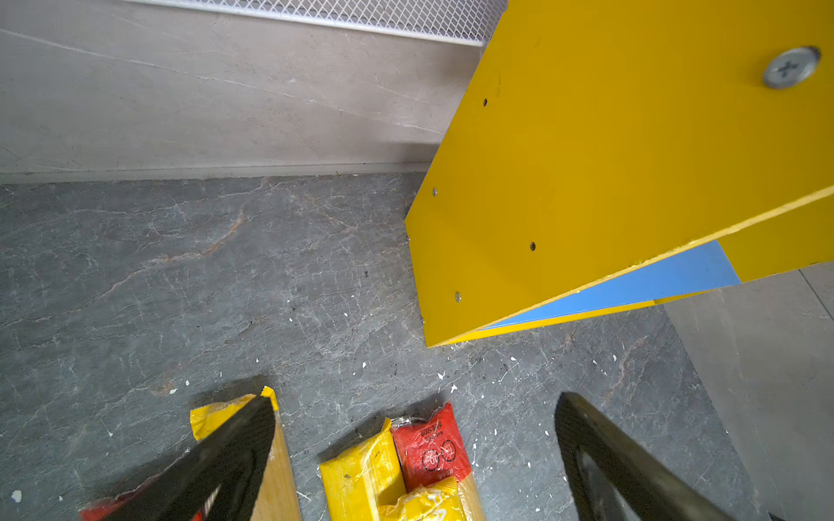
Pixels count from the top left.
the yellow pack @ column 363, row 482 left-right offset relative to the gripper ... Left by 6 cm.
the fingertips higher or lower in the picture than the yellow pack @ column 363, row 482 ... Higher.
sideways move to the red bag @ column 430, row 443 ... Right by 2 cm.
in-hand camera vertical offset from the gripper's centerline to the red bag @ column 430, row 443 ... Down by 27 cm.
